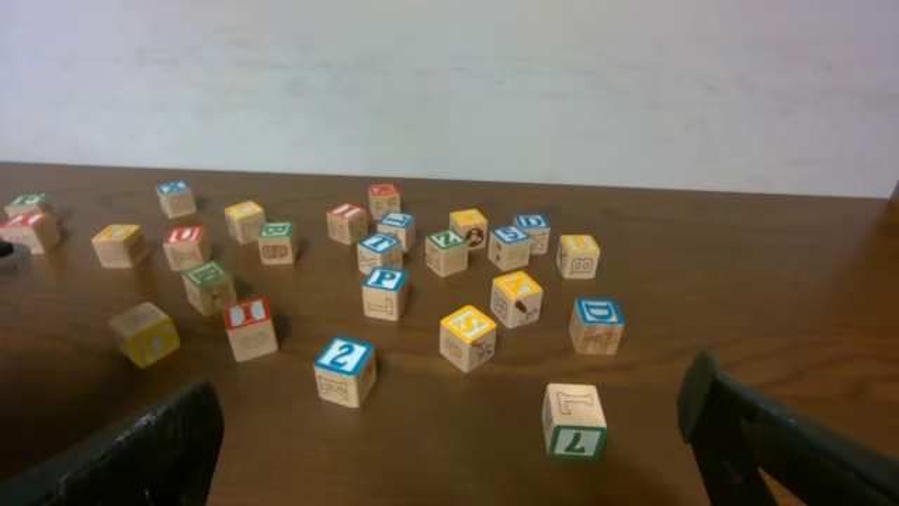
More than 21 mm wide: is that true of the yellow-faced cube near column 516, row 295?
yes
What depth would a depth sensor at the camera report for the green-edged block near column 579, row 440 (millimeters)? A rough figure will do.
255 mm
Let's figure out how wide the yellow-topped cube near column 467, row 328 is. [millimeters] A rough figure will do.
41 mm
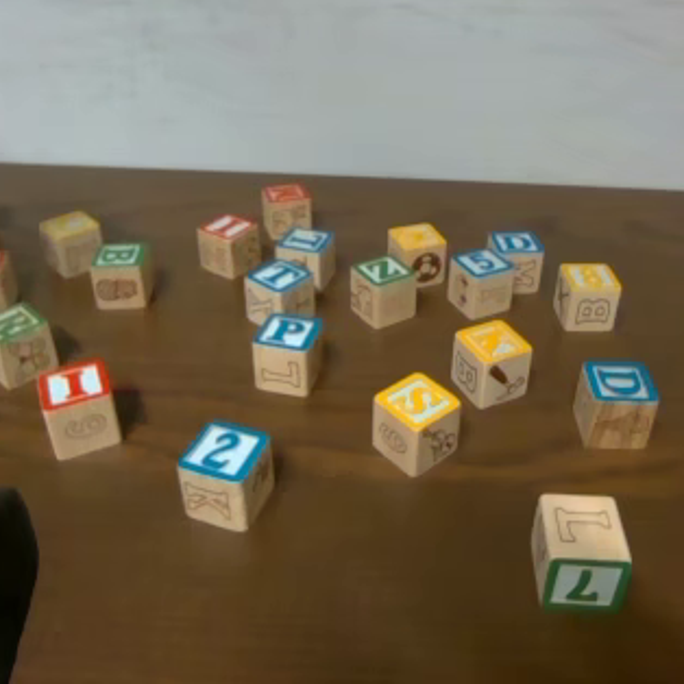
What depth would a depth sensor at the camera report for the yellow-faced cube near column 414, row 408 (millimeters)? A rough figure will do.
312 mm
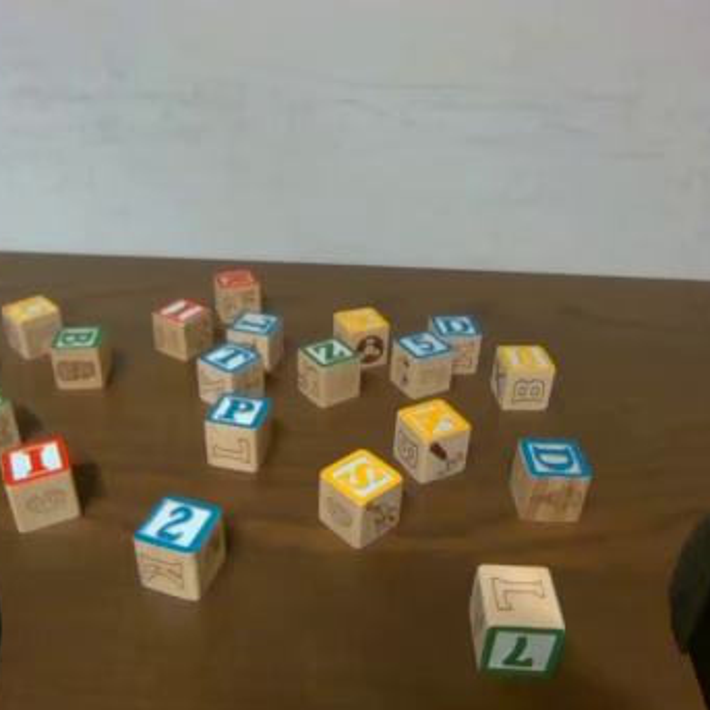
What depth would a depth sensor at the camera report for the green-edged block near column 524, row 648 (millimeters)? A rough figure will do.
254 mm
